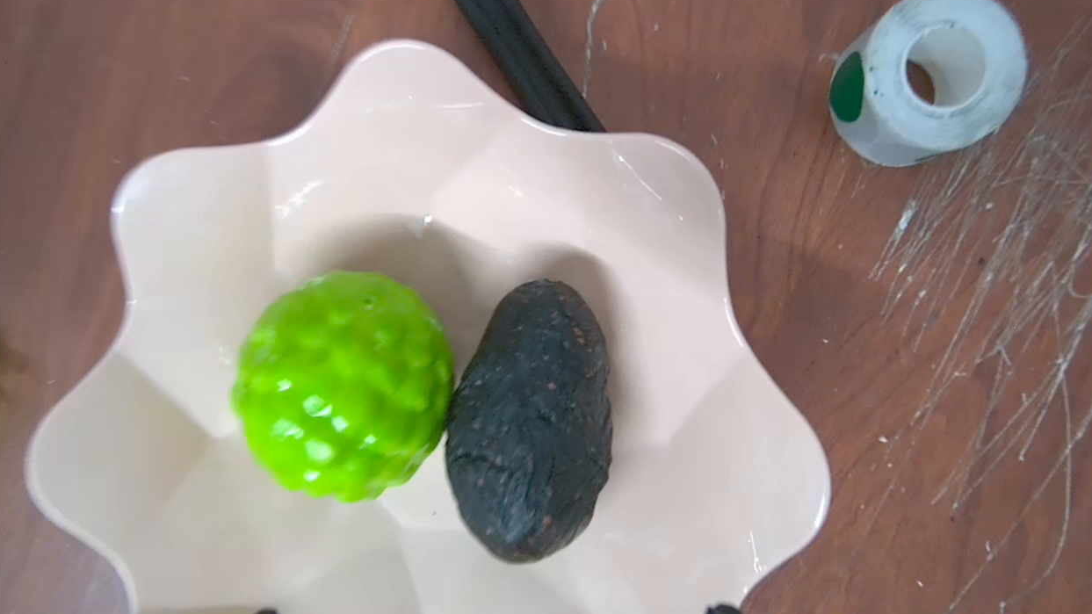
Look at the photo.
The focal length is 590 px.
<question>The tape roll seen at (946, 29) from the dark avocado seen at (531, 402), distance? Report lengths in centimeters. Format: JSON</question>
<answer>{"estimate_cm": 19.3}</answer>
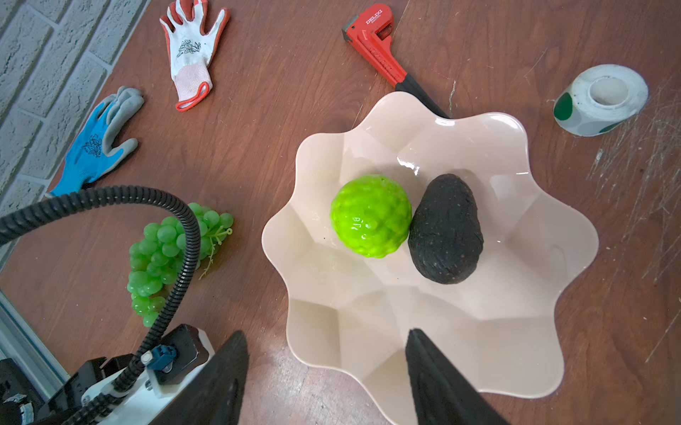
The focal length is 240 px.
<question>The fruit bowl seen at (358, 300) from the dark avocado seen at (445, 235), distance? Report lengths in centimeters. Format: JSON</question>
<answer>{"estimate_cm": 10.8}</answer>
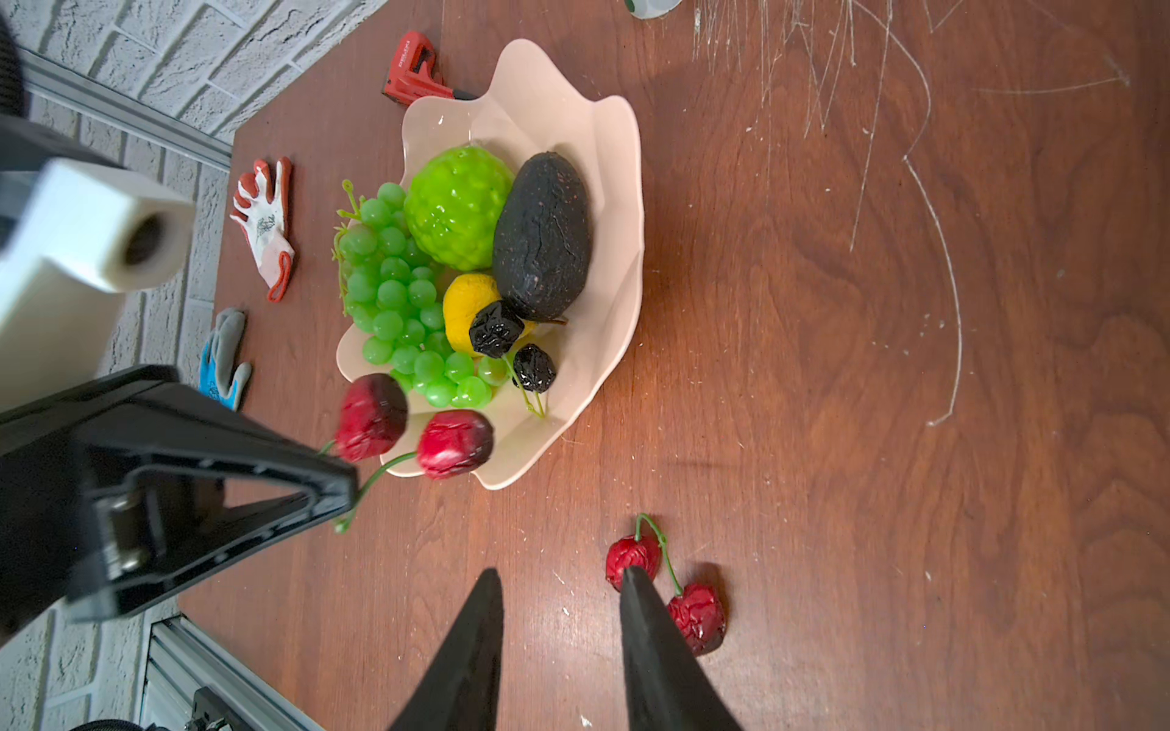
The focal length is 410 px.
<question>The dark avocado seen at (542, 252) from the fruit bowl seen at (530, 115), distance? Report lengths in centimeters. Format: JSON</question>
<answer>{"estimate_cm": 9.9}</answer>
